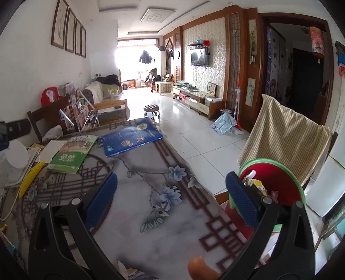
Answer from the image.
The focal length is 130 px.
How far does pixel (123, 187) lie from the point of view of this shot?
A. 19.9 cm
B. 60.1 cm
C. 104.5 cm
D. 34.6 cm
D
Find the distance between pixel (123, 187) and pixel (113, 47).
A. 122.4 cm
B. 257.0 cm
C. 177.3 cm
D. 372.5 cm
D
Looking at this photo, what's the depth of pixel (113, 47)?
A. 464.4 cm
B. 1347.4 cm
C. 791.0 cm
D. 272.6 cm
D
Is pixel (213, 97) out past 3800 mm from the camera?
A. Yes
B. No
B
